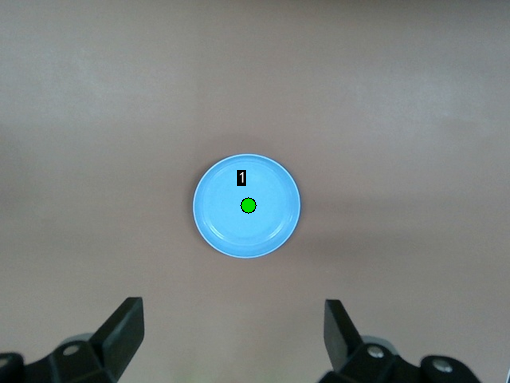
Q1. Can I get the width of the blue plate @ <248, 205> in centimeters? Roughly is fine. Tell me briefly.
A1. Something like 20 cm.

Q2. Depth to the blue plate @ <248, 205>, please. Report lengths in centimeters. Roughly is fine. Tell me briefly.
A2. Its depth is about 59 cm.

